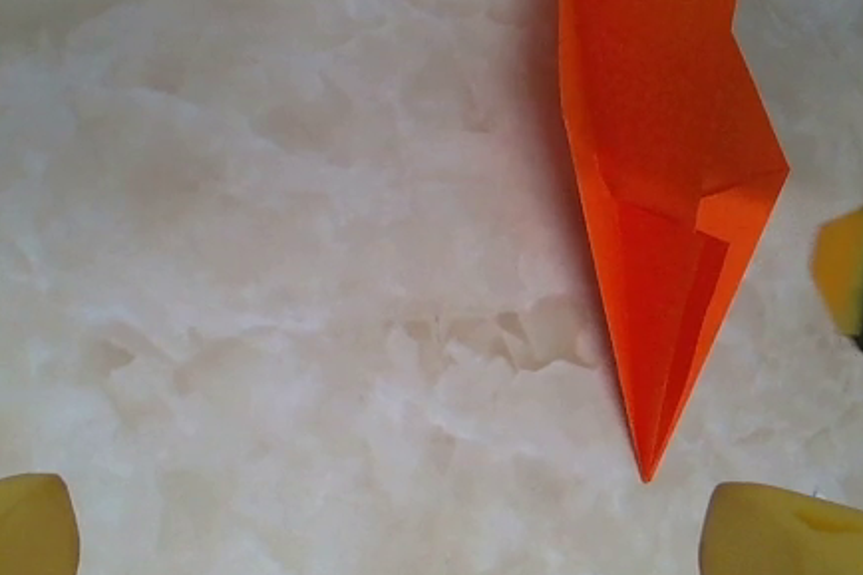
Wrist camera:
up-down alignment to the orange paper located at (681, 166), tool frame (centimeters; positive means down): 2.5
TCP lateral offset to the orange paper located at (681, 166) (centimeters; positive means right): 10.1
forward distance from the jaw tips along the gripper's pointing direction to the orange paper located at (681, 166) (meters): 0.184
